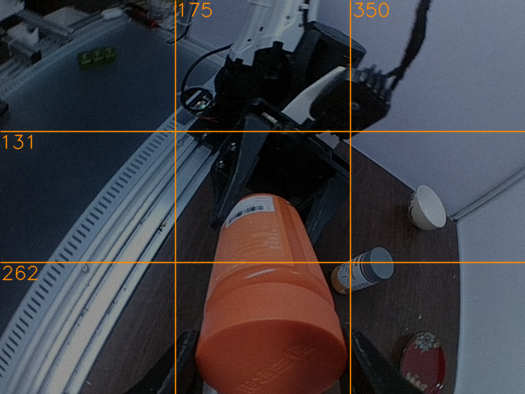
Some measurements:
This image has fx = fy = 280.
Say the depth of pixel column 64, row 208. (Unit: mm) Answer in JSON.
{"estimate_mm": 340}

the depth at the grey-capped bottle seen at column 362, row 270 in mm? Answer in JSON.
{"estimate_mm": 391}

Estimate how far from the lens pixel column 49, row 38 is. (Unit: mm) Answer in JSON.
{"estimate_mm": 480}

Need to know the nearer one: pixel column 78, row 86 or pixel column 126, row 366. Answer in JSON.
{"estimate": "pixel column 126, row 366"}

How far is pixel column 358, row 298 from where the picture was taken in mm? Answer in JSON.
{"estimate_mm": 468}

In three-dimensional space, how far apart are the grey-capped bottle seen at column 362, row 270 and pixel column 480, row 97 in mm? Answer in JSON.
{"estimate_mm": 536}

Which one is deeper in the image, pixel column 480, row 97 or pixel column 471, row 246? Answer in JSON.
{"estimate": "pixel column 471, row 246"}

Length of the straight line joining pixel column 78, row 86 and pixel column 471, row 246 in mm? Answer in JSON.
{"estimate_mm": 1093}

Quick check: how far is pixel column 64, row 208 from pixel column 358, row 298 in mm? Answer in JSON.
{"estimate_mm": 515}

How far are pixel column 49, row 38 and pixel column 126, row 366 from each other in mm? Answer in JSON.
{"estimate_mm": 751}

